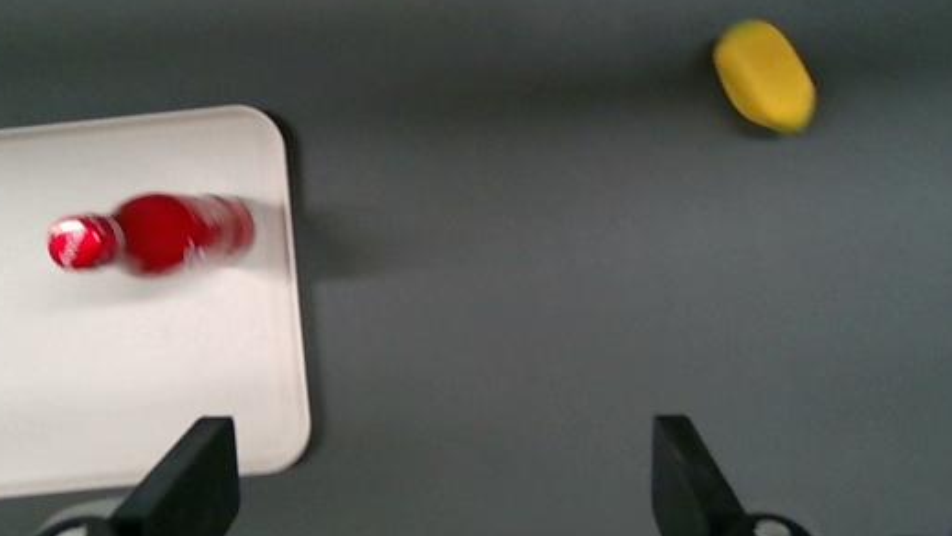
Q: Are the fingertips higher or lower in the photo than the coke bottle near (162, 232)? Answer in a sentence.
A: The fingertips are lower in the photo.
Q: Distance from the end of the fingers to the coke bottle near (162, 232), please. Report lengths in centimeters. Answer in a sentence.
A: Measured at the fingertips, my distance to the coke bottle near (162, 232) is 29.8 centimeters.
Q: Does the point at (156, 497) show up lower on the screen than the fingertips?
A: Yes.
